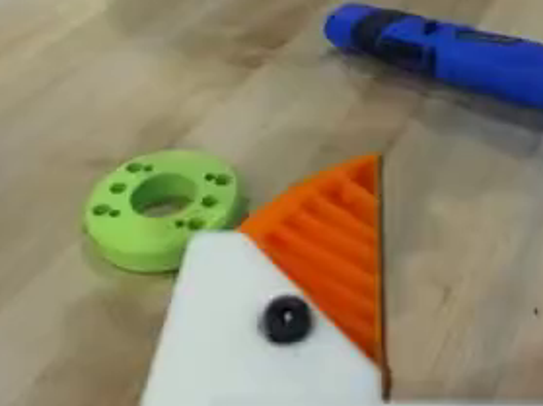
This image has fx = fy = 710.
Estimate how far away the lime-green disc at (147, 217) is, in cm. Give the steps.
Real size ≈ 8.5 cm
Edges: (102, 252), (222, 163)
Size in pixels = √((222 − 102)² + (252 − 163)²) = 149 px
Distance from the camera = focal length × real size ÷ size in pixels = 710 × 8.5 ÷ 149 = 40.5 cm
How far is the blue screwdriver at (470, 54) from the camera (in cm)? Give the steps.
Real size ≈ 4.2 cm
Edges: (462, 86), (477, 30)
Size in pixels = √((477 − 462)² + (86 − 30)²) = 58 px
Distance from the camera = focal length × real size ÷ size in pixels = 710 × 4.2 ÷ 58 = 51.4 cm
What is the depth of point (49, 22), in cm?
62.2
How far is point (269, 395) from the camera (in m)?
0.12
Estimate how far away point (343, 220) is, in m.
0.17
